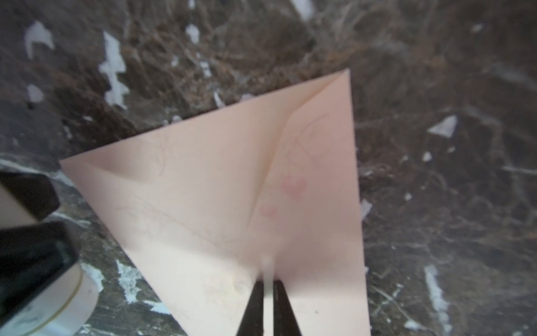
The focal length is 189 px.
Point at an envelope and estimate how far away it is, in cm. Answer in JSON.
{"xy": [214, 186], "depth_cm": 7.3}
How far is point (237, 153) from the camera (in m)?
0.066
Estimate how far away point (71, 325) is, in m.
0.069
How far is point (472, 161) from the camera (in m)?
0.060
